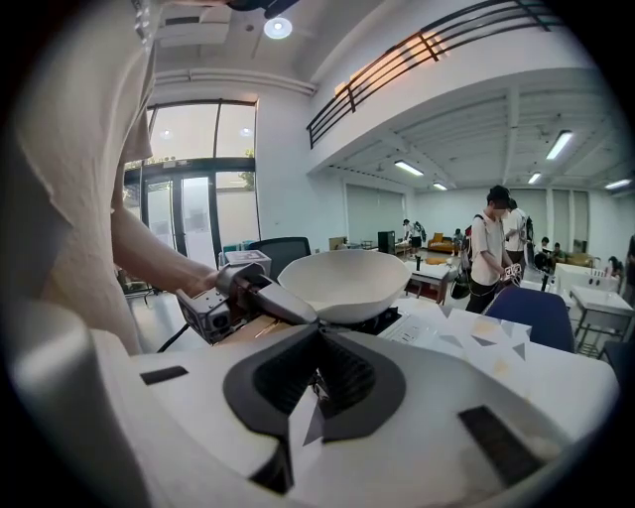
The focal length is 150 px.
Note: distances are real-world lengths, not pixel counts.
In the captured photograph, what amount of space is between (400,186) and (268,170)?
5061 millimetres

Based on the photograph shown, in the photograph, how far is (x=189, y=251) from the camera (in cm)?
263.8

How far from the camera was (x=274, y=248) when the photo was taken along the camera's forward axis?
1.149 meters

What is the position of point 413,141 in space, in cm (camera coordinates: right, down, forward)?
(181.1, -210.6, 219.8)

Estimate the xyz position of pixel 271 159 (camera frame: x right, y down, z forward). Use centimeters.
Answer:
(-108.4, -211.6, 304.1)

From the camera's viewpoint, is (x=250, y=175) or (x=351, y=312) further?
(x=250, y=175)

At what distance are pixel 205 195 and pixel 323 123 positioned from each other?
3060 millimetres

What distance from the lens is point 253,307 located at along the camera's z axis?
0.182 meters

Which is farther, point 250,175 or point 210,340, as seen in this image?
point 250,175

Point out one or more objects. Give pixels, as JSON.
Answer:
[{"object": "pan", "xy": [342, 282]}]

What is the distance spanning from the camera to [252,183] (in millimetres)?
3149

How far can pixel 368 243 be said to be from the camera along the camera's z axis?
4631mm

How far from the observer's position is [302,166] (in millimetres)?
3402

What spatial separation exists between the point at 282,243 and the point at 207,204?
2.782 metres

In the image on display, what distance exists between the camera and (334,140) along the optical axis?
91.86 inches

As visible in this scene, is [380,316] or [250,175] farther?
[250,175]

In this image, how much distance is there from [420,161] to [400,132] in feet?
4.600

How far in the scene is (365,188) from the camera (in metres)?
4.561
